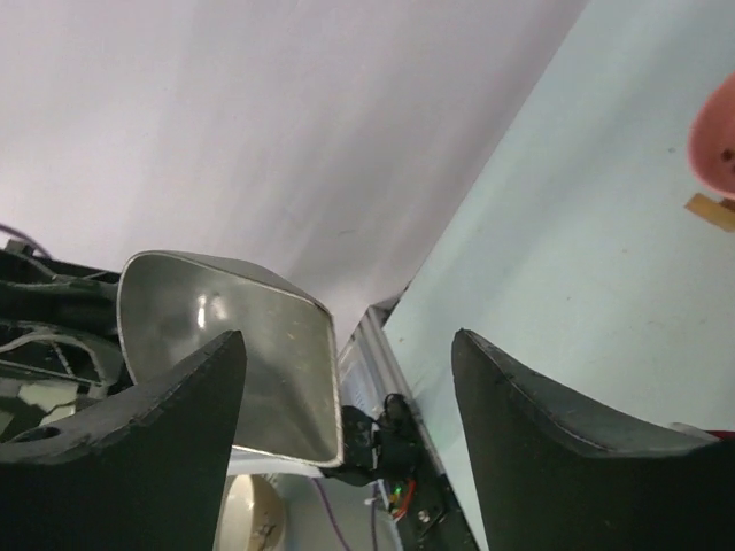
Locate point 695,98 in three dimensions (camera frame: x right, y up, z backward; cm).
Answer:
(31.6, 17.1, -48.4)

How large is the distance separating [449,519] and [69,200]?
66.8 cm

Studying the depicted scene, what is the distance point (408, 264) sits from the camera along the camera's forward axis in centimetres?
87.2

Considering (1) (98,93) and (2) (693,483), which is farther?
(1) (98,93)

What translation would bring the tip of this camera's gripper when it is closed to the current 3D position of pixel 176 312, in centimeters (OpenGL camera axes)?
(-7.7, 0.2, -6.1)

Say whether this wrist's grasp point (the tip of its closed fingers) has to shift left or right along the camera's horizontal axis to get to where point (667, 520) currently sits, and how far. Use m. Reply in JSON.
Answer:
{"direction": "right", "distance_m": 0.036}

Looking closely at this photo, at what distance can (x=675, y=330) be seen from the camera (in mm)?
436

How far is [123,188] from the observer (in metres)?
0.702

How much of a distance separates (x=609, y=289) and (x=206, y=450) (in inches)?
19.42

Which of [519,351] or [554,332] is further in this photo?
[519,351]

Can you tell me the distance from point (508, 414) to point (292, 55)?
2.188 ft

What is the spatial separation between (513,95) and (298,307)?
26.98 inches

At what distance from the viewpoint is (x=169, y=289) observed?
0.205 m

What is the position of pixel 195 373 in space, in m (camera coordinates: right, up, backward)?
(-0.035, -0.020, -0.100)

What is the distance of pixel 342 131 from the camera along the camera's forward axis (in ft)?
2.413

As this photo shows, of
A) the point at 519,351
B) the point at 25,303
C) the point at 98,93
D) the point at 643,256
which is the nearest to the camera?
the point at 25,303

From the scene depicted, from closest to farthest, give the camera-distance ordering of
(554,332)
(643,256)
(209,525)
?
(209,525)
(643,256)
(554,332)

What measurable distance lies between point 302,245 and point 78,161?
349 mm

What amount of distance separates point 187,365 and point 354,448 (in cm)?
54.0

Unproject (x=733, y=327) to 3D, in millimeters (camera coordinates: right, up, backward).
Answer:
(290, -42, -398)

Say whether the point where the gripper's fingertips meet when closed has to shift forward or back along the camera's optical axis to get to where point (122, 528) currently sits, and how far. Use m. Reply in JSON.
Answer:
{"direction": "back", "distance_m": 0.084}

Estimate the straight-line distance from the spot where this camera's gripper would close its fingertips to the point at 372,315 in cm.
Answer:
75.9

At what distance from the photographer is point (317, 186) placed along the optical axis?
774 mm

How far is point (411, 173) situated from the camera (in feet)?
2.626

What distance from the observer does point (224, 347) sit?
120 millimetres

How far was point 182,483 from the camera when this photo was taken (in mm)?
84
